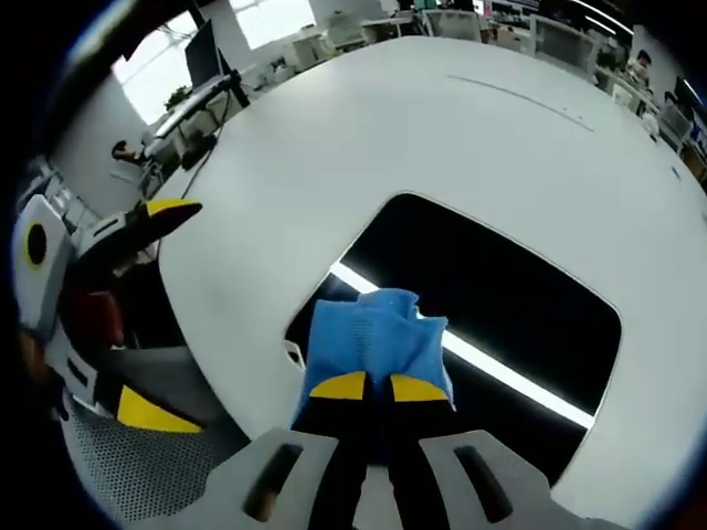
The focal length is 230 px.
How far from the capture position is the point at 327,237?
188 millimetres

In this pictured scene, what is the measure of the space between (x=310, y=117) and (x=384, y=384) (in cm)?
36.8

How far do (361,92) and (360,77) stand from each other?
3.97 inches

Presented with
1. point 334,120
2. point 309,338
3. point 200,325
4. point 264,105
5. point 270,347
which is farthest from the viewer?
point 264,105

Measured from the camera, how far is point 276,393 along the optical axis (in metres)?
0.141

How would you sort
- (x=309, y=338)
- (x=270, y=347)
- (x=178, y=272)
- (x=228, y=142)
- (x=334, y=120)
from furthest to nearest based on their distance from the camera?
(x=228, y=142)
(x=334, y=120)
(x=178, y=272)
(x=270, y=347)
(x=309, y=338)

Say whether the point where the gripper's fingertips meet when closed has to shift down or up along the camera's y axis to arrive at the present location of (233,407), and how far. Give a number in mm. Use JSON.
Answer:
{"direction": "down", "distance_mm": 56}

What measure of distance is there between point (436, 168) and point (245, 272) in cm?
20.2

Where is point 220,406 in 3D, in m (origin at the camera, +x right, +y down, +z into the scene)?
(-0.123, 0.115, 0.141)

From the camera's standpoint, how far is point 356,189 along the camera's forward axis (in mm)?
206

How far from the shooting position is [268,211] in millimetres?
220

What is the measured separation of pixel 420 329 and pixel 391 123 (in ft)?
0.827

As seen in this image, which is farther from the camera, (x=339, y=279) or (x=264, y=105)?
(x=264, y=105)

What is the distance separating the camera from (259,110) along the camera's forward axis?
1.295ft

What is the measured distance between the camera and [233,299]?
0.599 ft

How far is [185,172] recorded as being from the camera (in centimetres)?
35.7

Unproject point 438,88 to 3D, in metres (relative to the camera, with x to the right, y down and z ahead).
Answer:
(0.114, -0.296, 0.284)

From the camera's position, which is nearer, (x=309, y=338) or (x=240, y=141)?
(x=309, y=338)

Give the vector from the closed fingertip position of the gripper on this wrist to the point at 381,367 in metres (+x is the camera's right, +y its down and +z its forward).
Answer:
(-0.005, -0.007, -0.019)

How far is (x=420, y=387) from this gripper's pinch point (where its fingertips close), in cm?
3.9

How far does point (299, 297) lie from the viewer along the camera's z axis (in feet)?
0.557

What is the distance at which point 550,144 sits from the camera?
19.3cm

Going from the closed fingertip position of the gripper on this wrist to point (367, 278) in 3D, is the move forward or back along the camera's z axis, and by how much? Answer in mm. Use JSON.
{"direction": "forward", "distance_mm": 32}

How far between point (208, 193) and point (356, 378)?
0.335m

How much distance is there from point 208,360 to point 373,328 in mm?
162

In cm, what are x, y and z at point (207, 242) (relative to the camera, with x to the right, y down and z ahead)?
(-18.9, -3.2, 22.6)

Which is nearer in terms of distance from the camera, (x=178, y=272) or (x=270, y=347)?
(x=270, y=347)
